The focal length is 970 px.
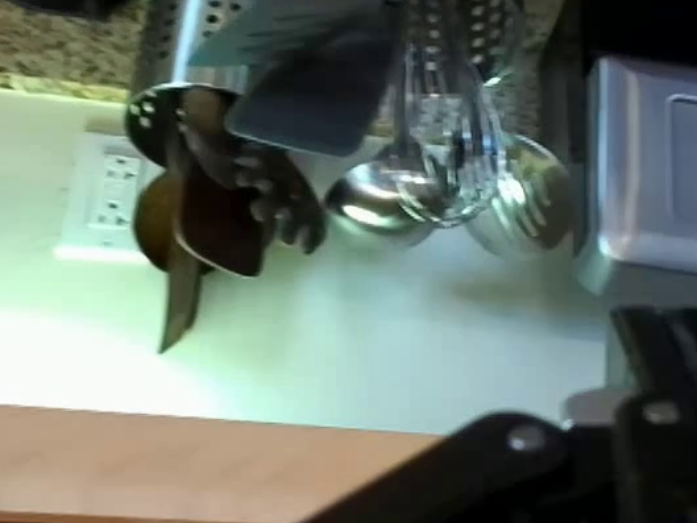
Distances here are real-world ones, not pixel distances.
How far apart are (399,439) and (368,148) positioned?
1.051ft

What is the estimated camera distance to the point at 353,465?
39.4cm

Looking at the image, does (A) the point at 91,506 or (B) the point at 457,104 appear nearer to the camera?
(A) the point at 91,506

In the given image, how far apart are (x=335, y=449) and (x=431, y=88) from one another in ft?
1.095

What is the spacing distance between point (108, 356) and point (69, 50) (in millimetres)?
270

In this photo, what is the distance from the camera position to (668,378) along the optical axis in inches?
5.31

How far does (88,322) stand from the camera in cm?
74.9

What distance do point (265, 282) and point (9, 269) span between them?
7.31 inches

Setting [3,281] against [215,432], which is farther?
[3,281]

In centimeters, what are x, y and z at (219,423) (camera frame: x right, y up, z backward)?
(-5.1, -6.5, -39.7)

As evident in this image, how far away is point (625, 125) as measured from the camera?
0.693 meters

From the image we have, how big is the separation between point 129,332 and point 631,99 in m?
0.412

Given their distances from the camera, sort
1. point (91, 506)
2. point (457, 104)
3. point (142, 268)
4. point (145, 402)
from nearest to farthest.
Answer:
point (91, 506), point (457, 104), point (145, 402), point (142, 268)

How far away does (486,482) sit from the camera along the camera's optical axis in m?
0.108

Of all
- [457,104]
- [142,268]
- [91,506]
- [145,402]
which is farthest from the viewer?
[142,268]

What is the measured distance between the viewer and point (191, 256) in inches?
27.12

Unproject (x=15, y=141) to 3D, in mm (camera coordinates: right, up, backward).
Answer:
(-260, 94, -818)

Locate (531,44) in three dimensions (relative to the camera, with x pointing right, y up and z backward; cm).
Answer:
(16.8, 19.9, -87.6)

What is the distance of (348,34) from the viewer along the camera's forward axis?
580 mm

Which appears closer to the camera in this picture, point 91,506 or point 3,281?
point 91,506

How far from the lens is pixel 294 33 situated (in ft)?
1.824

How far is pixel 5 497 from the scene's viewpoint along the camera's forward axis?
0.378 m

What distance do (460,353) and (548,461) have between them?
65.3 cm
